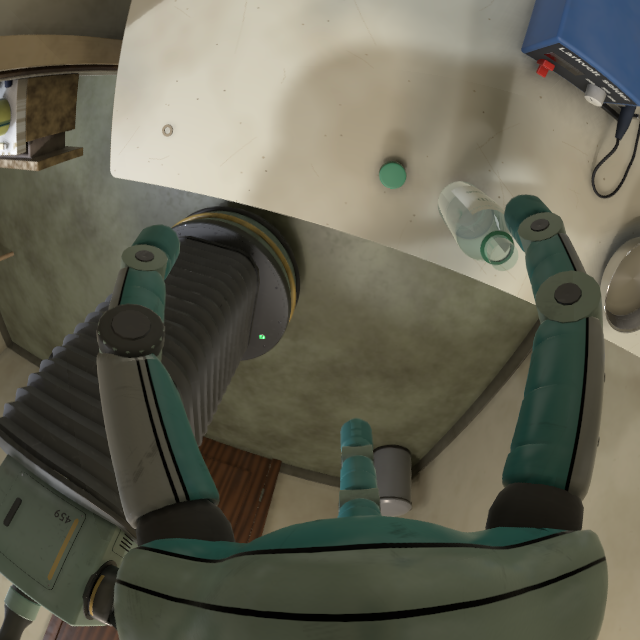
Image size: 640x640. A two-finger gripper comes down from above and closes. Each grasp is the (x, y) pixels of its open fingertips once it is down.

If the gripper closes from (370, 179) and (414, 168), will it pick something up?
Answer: Yes

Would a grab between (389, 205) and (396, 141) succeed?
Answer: Yes

